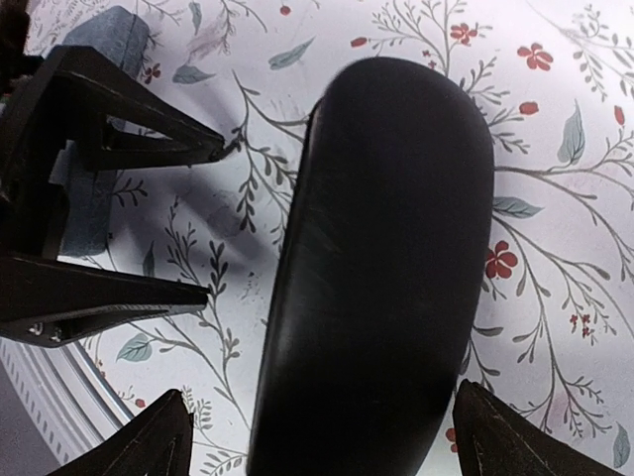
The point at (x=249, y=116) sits 0.15m from the camera.
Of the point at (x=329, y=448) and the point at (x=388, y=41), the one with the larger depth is the point at (x=388, y=41).
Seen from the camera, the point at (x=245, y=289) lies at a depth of 0.15m.
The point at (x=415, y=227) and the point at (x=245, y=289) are 0.08m apart.
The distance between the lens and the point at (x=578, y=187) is 0.11m.
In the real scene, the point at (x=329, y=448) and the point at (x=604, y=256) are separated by 0.13m, point to point.
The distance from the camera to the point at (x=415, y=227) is 0.09m.
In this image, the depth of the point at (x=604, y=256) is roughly 0.10m.
